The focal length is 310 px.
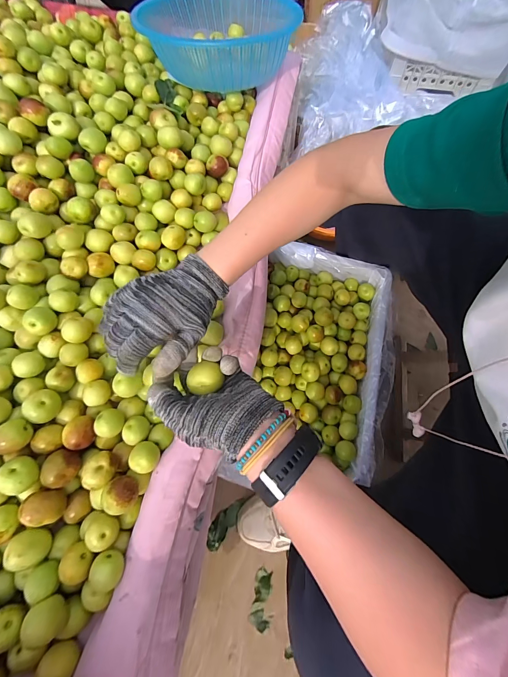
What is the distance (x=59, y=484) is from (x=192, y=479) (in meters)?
0.135

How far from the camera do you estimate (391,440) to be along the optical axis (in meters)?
0.755

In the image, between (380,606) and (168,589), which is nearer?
(380,606)

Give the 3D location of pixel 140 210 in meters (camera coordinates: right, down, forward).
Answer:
(-0.167, -0.204, 0.467)

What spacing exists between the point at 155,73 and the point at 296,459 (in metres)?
0.680

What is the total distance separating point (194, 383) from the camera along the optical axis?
31.0cm

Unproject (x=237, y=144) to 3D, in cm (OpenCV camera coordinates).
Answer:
(-2.4, -36.0, 51.3)

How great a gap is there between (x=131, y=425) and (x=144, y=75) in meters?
0.589

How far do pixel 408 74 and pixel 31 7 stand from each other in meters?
0.911

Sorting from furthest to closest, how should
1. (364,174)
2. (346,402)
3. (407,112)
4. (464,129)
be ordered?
(407,112) > (346,402) > (364,174) > (464,129)

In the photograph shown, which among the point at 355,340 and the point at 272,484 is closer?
the point at 272,484

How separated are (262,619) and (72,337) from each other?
658 millimetres

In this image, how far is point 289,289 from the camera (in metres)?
0.646

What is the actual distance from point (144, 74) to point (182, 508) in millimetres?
687

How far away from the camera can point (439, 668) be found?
0.200 m

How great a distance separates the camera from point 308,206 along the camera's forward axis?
0.310 metres

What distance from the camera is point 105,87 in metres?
0.473

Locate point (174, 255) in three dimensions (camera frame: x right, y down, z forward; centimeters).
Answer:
(-11.2, -13.5, 46.6)

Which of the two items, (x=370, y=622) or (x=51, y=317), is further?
(x=51, y=317)

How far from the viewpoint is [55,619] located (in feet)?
1.176

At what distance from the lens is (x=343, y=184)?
29.3 centimetres

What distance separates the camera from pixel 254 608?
70.7 centimetres

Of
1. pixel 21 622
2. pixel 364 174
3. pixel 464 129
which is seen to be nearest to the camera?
pixel 464 129
